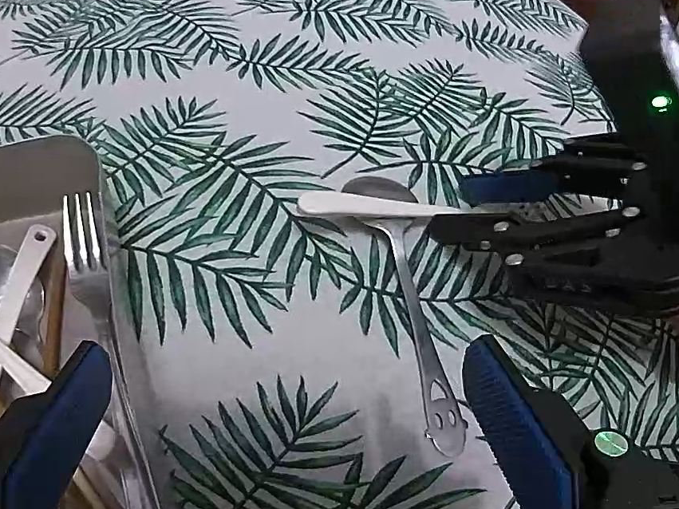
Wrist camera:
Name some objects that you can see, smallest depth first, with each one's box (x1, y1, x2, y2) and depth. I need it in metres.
metal spoon: [344, 176, 466, 458], 0.197 m
white plastic spoon: [297, 191, 464, 219], 0.268 m

